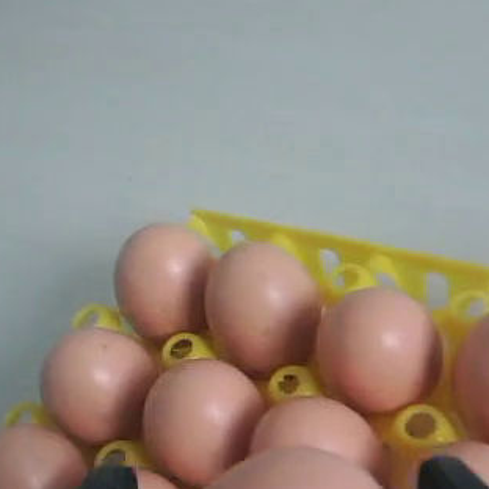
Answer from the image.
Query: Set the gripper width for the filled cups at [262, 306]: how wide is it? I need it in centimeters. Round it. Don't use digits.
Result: Four centimetres.
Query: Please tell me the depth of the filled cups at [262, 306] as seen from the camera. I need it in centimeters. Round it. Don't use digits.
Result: Twenty-six centimetres.
